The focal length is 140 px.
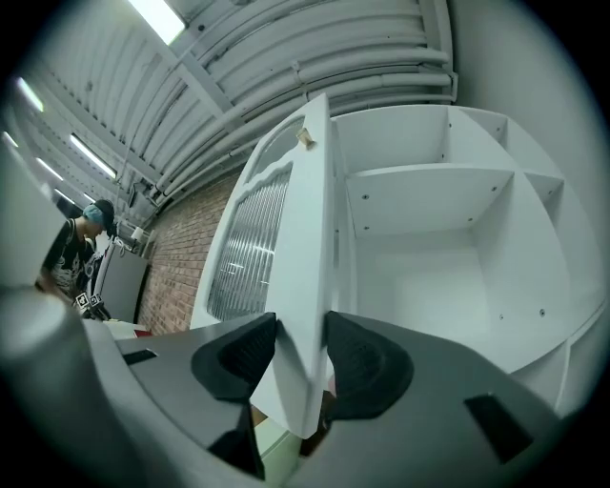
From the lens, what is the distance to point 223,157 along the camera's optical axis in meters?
1.178

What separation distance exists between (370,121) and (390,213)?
329 millimetres

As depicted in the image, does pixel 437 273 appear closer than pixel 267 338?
No

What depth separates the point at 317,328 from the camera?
0.317 ft

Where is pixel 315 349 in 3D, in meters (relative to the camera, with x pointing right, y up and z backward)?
(0.008, -0.080, -0.092)

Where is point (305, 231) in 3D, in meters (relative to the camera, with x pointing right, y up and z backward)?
(0.002, 0.009, -0.129)

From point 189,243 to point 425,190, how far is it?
1466mm

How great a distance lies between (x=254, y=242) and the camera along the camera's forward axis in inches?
7.75

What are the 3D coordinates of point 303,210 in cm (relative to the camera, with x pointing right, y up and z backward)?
(0.0, 3.0, -13.7)

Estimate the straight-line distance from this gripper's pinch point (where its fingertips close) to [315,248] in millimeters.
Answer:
51

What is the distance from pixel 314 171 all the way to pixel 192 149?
1650 mm

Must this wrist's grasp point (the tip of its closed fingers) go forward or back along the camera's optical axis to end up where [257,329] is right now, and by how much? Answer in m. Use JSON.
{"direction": "back", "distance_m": 0.031}

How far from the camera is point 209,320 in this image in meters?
0.179

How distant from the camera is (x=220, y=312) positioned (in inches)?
7.03

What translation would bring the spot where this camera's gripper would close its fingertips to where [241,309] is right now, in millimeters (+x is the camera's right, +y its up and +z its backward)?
(-70, -32, -56)

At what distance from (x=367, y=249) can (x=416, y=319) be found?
240mm

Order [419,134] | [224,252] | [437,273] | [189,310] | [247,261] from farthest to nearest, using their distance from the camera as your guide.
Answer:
[189,310] > [419,134] > [437,273] > [224,252] > [247,261]

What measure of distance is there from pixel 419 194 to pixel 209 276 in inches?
17.15

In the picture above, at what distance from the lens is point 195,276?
0.810m

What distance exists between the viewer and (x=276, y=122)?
2.995 ft

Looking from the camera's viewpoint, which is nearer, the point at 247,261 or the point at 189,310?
the point at 247,261

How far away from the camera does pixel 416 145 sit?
0.387 metres

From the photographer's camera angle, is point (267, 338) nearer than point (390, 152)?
Yes

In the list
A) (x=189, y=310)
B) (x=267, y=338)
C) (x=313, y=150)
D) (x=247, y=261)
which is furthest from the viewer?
(x=189, y=310)

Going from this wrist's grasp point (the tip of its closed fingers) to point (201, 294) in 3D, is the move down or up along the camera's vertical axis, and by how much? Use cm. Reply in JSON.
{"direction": "down", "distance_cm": 4.3}

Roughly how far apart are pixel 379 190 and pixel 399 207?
0.261 ft

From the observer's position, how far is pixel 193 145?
3.357 ft
